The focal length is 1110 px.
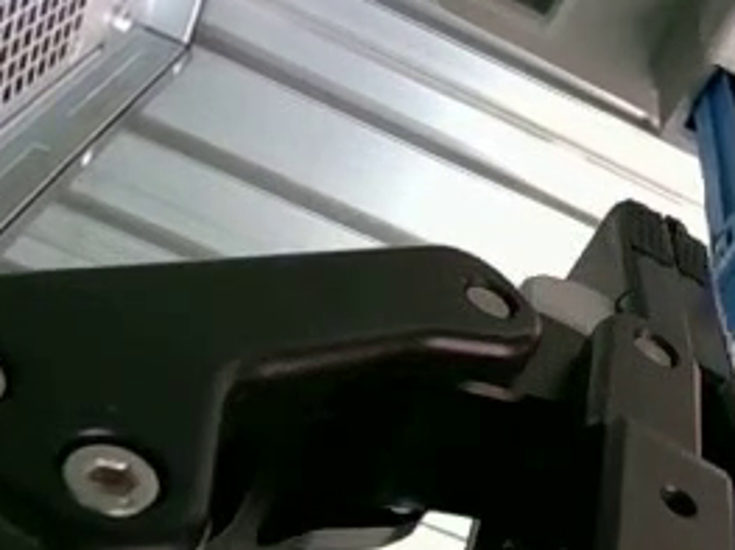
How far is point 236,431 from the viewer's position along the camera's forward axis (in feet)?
0.304

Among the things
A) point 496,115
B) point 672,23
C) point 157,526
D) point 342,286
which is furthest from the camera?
point 496,115

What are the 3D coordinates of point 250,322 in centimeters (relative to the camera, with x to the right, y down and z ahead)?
(-1.0, 0.4, 9.7)

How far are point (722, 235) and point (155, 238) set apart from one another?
24.0 centimetres

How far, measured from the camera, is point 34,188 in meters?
0.281

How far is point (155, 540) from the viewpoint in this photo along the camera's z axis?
0.073 meters

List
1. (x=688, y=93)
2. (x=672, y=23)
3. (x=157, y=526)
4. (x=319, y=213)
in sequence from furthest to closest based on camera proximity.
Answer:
(x=319, y=213) → (x=672, y=23) → (x=688, y=93) → (x=157, y=526)

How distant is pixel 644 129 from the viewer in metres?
0.364

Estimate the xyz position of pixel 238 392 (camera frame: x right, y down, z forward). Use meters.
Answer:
(-0.010, 0.009, 0.091)

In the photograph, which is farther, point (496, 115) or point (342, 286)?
point (496, 115)

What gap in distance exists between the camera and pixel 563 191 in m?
0.380

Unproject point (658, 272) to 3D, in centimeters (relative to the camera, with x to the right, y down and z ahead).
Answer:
(4.0, -0.1, 14.7)

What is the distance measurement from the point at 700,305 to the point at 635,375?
0.033 metres

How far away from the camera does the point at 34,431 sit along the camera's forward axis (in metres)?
0.077

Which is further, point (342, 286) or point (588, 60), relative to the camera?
point (588, 60)

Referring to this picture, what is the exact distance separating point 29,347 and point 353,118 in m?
0.304

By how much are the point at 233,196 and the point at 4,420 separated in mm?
332

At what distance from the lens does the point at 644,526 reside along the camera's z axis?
0.281 ft

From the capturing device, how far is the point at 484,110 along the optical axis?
372 millimetres

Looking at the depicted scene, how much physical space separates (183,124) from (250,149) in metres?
0.024

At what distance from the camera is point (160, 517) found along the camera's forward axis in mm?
74

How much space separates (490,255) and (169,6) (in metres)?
0.133

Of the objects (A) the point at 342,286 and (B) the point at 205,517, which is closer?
(B) the point at 205,517
